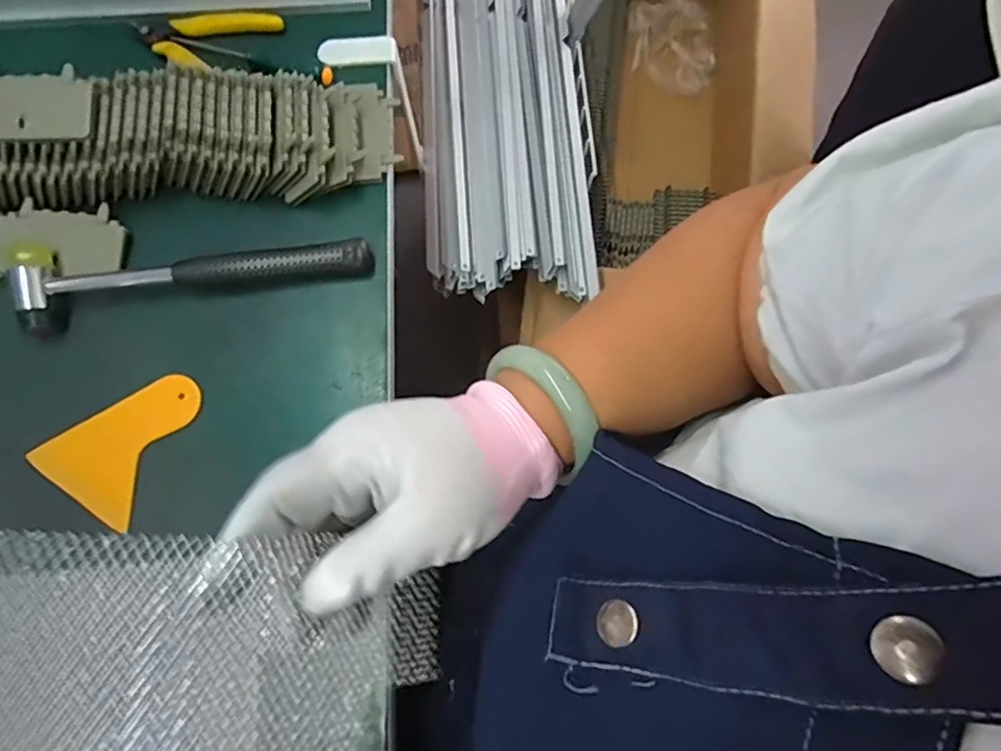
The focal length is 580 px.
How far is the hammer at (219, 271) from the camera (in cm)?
41.0
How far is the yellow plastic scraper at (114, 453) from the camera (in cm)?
38.5
